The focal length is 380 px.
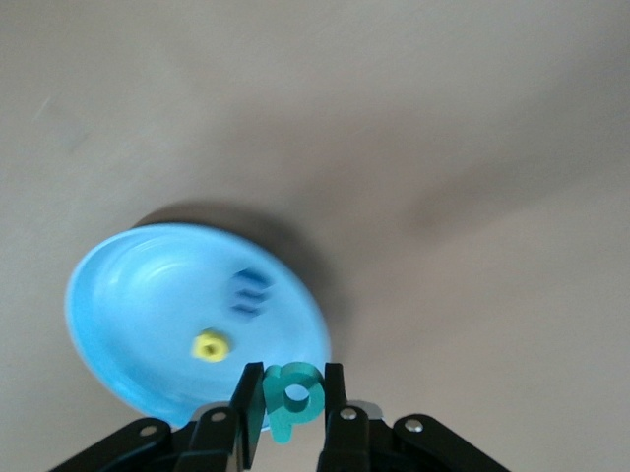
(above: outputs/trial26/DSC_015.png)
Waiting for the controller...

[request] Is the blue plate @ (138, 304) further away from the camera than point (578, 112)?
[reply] yes
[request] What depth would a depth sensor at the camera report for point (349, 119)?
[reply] 22.4 cm or so.
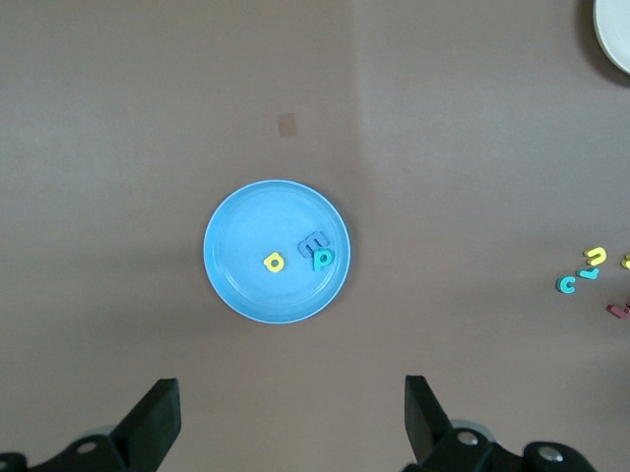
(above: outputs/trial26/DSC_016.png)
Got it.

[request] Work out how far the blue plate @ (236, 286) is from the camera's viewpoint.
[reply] Approximately 53.7 cm.
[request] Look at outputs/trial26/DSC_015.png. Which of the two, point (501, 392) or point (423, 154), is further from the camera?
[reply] Farther: point (501, 392)
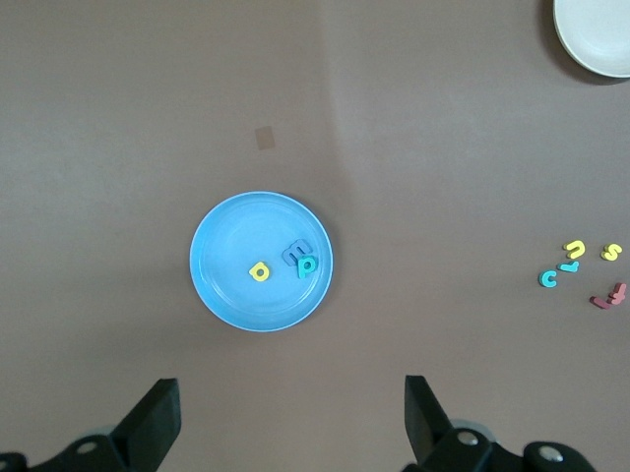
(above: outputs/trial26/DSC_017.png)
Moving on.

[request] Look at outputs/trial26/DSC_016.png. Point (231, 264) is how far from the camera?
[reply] It's roughly 53.3 cm from the lens.
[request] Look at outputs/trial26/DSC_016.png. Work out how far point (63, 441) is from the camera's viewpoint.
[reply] Close to 58.2 cm.
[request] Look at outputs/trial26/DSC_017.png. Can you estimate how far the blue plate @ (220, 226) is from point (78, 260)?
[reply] It comes to 21.9 cm.
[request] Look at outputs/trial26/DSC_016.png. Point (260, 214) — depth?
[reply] The depth is 52.6 cm.
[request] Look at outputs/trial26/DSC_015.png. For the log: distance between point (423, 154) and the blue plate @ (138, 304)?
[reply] ~23.8 cm
